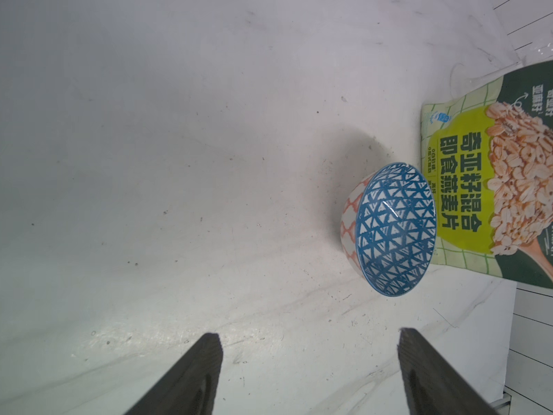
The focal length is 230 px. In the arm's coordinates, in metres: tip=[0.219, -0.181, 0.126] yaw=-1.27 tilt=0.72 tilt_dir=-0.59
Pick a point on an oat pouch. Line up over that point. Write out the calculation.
Oat pouch: pixel (521, 146)
Spot straight below the gripper: (220, 270)
Gap right in the picture ≈ 0.278 m
Gap up in the picture ≈ 0.103 m
Picture right, in the arm's axes = (cos(yaw), sin(yaw)) = (cos(-1.27), sin(-1.27)) = (0.296, -0.955)
Picture up, in the arm's axes = (-sin(yaw), cos(yaw)) = (0.955, 0.296)
Move = gap right × picture right + gap up × picture up = 0.278 × (0.296, -0.955) + 0.103 × (0.955, 0.296) = (0.181, -0.235) m
Goal = tip + move = (0.219, -0.181) + (0.181, -0.235) = (0.400, -0.416) m
Distance to move = √(0.181² + (-0.235)²) = 0.297 m
Lined up before the move (within 0.02 m)? 0.297 ≥ 0.02, so no
